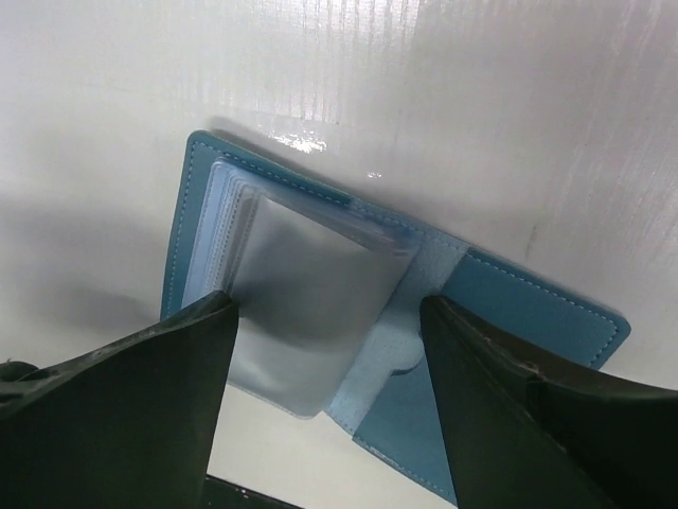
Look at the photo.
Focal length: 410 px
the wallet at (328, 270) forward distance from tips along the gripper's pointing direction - 0.8 centimeters
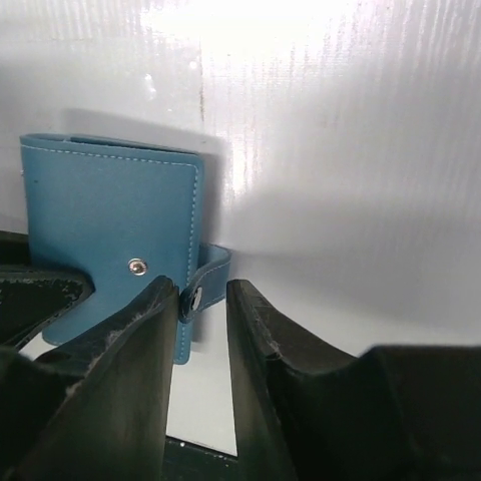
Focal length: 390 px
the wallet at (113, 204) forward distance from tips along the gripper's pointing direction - 3.7 centimeters
